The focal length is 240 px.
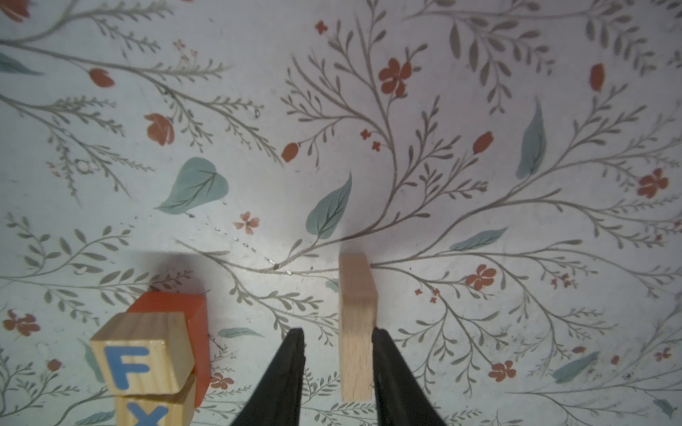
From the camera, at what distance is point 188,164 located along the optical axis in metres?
0.102

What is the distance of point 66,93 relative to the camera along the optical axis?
0.091 m

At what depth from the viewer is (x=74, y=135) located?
9.6cm

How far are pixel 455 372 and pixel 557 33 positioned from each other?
17.5cm

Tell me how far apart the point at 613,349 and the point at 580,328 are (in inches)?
1.36

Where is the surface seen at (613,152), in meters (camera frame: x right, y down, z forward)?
(0.128, -0.024, 0.111)

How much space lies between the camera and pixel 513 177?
0.367 ft

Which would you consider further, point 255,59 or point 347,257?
point 347,257

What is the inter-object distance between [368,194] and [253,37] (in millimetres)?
74

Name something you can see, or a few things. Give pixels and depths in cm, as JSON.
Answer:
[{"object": "tan block", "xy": [357, 324], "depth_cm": 9.6}, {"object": "red-orange block", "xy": [173, 308], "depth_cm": 11.4}]

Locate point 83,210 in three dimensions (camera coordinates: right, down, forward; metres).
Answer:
(-0.114, 0.002, 0.106)

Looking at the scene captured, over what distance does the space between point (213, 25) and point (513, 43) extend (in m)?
0.115

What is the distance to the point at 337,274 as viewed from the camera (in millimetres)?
125

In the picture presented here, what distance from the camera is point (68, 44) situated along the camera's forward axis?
0.283ft

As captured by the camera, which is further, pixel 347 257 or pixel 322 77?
pixel 347 257

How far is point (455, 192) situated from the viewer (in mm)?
113

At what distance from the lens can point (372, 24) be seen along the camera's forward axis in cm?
8.9
